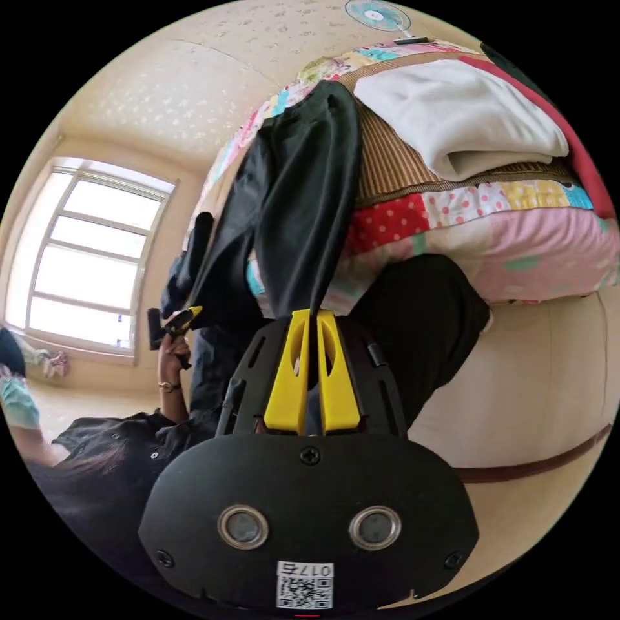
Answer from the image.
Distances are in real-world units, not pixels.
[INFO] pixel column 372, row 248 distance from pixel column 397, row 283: 1.9 inches
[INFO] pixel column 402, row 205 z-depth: 6.2 inches
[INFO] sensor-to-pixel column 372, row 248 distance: 7.0 inches
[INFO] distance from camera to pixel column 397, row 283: 6.3 inches
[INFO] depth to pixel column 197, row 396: 14.6 inches
